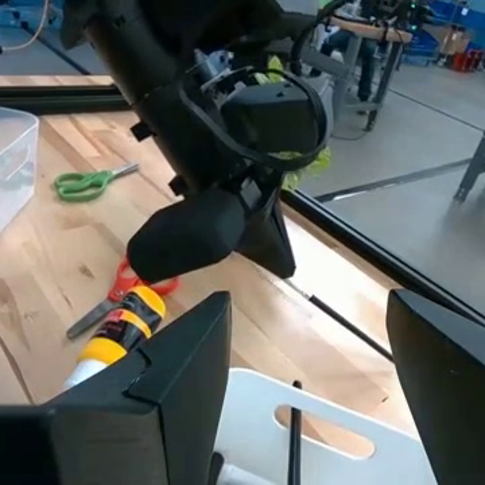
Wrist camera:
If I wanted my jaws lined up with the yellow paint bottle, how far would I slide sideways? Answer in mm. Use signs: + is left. +117
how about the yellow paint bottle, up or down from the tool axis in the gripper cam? down
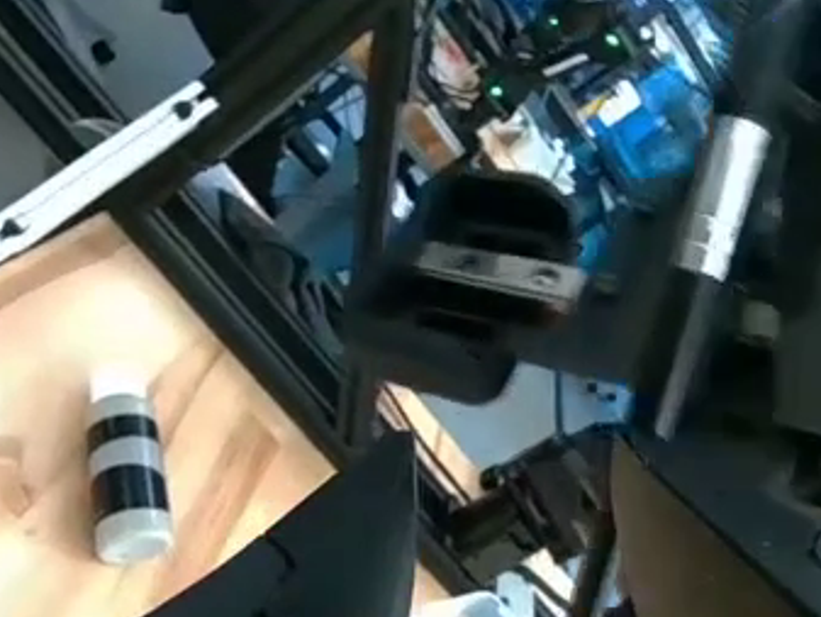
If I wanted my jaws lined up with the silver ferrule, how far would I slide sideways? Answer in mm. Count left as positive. -27
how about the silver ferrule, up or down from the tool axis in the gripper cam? up
